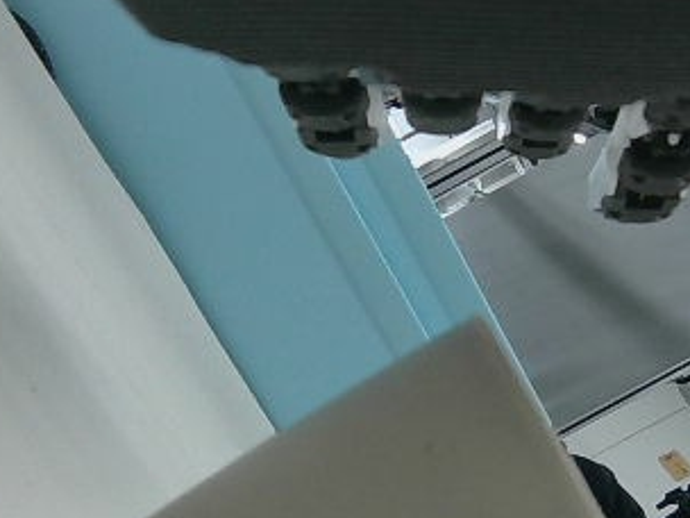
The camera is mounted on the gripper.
Query: Nearer to camera: pixel 455,1, or pixel 198,276?
Result: pixel 455,1
Query: What is the Euclidean distance between pixel 198,276 and pixel 430,439? A rough figure will do.
Result: roughly 15 inches
Query: From where this photo was taken, how far away is pixel 529,391? A rough figure will do.
Result: roughly 5 inches
Query: What is the direct line distance between pixel 432,307 and pixel 529,391? A rough figure will do.
Result: roughly 15 inches
